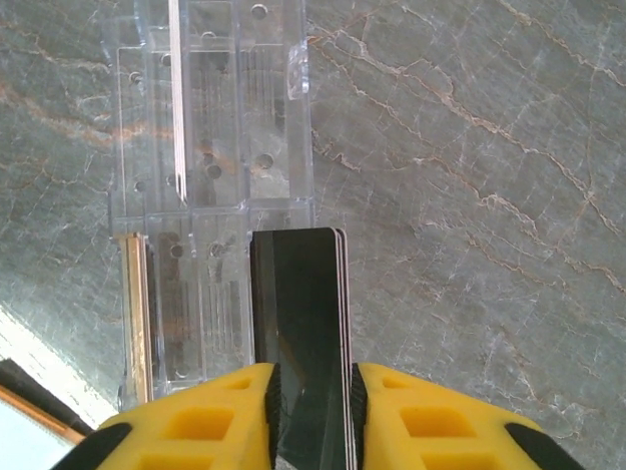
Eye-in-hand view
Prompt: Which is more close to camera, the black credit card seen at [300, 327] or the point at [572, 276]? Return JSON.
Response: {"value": "black credit card seen at [300, 327]"}

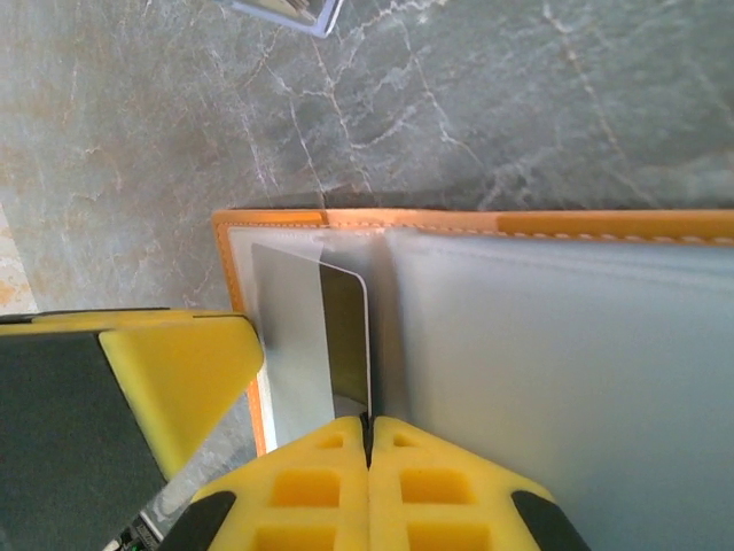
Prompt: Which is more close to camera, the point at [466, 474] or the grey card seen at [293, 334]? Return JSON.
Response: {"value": "point at [466, 474]"}

